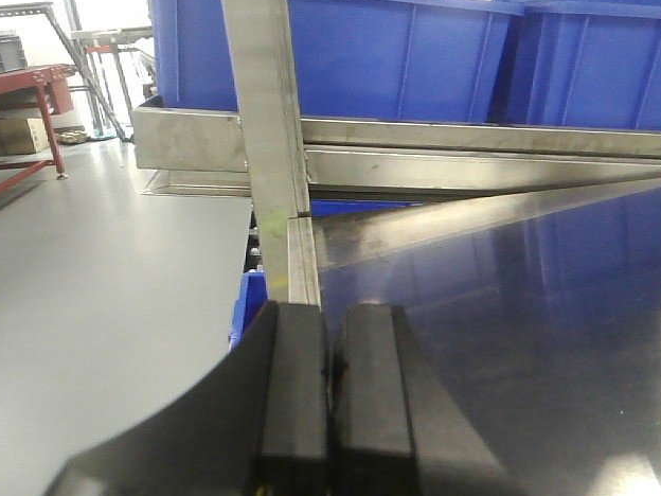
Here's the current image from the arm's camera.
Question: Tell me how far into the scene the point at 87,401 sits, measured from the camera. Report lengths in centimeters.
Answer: 141.2 centimeters

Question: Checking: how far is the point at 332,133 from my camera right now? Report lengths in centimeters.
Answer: 59.6 centimeters

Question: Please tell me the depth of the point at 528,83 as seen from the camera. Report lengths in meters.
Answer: 0.670 meters

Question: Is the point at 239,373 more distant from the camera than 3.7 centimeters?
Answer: yes

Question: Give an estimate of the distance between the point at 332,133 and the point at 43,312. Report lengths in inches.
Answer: 65.0 inches

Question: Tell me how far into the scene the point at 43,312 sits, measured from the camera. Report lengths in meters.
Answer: 1.849 meters

